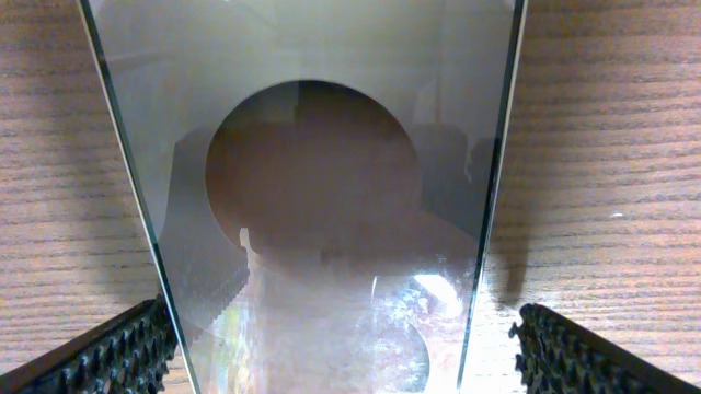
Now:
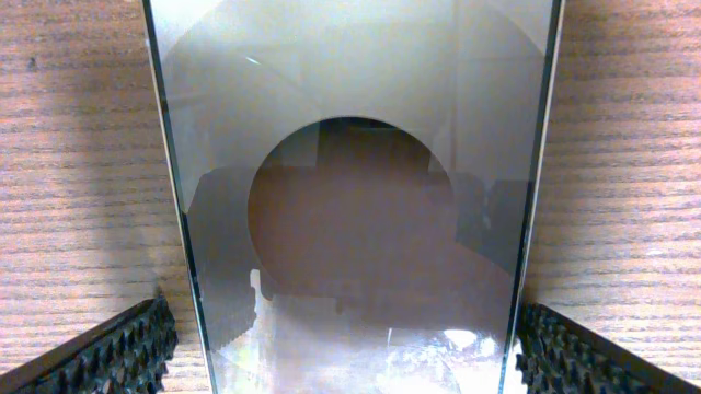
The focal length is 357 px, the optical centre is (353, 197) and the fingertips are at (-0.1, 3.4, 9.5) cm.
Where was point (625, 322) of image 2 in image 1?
[586, 281]
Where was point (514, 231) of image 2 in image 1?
[478, 197]
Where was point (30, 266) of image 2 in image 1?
[11, 238]
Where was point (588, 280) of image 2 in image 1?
[553, 243]
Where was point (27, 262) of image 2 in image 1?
[8, 233]
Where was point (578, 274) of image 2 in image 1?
[544, 237]
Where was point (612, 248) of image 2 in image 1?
[577, 212]
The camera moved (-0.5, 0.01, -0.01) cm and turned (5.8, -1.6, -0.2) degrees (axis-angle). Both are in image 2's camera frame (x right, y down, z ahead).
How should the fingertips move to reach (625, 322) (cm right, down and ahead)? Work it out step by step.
Same point in image 1: (586, 281)
Lens distortion: small
With the camera's turn undone = (586, 281) rotated by (-5.8, 1.6, 0.2) degrees = (607, 323)
Shift in x = 607 - 625 = -18 px
Pixels from centre = 607 - 353 = 254 px
Depth = (focal length * move right - pixels from centre * move ahead) / shift = (357 * (-0.5) - 254 * (-0.01)) / (-18) = (-178.5 - (-2.54)) / (-18) = -175.96 / (-18) = 9.8 cm
Right of the camera = (x - centre x) * depth / focal length = (625 - 353) * 9.8 / 357 = 7.5 cm
Down from the camera = (y - centre y) * depth / focal length = (322 - 197) * 9.8 / 357 = 3.4 cm
Offset = (right, down, depth) - fingertips = (7.5, 3.4, 9.8) - (-0.1, 3.4, 9.5) = (7.6, 0.0, 0.3) cm
If I closed now, would that point be between the fingertips? no
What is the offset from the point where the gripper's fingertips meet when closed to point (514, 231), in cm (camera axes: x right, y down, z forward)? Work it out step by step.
Same point in image 1: (478, 197)
Lens distortion: small
With the camera's turn undone = (478, 197) rotated by (-5.8, 1.6, 0.2) degrees = (490, 234)
Shift in x = 490 - 514 = -24 px
Pixels from centre = 490 - 353 = 137 px
Depth = (focal length * move right - pixels from centre * move ahead) / shift = (357 * (-0.5) - 137 * (-0.01)) / (-24) = (-178.5 - (-1.37)) / (-24) = -177.13 / (-24) = 7.4 cm
Right of the camera = (x - centre x) * depth / focal length = (514 - 353) * 7.4 / 357 = 3.3 cm
Down from the camera = (y - centre y) * depth / focal length = (231 - 197) * 7.4 / 357 = 0.7 cm
Offset = (right, down, depth) - fingertips = (3.3, 0.7, 7.4) - (-0.1, 3.4, 9.5) = (3.4, -2.7, -2.1) cm
If I closed now, would that point be between the fingertips? no
